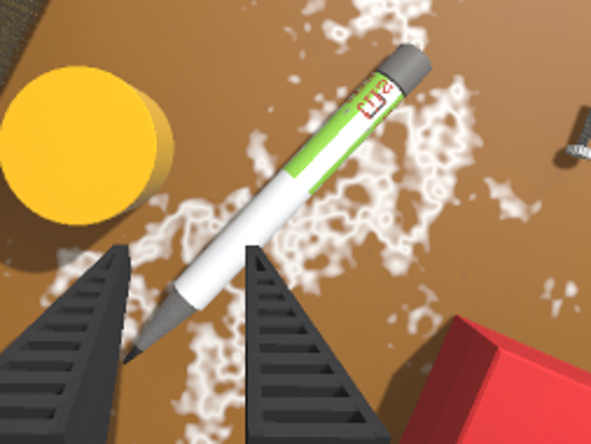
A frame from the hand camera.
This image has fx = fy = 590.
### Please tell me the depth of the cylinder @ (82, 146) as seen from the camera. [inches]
5.7 inches.

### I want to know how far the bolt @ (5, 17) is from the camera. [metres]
0.152 metres.

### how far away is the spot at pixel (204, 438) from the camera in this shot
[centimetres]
18.9 centimetres.

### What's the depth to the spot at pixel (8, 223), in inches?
7.0 inches.

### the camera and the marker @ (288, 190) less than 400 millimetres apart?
Yes.

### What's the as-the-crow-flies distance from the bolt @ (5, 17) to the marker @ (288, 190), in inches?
3.7 inches.

